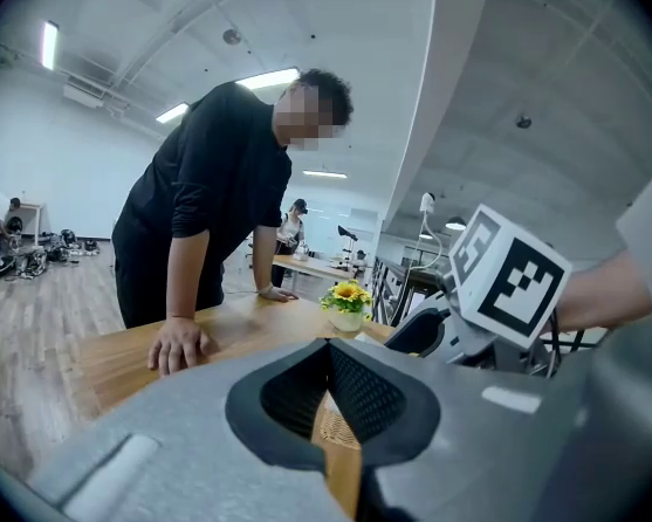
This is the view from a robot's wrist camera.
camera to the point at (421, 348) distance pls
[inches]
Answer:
7.8 in
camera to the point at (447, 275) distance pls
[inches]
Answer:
5.6 in
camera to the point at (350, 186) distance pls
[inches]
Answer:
204.9 in
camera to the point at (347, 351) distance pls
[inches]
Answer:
3.5 in
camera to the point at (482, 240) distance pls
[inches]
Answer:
4.1 in
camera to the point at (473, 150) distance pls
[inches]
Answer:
94.5 in
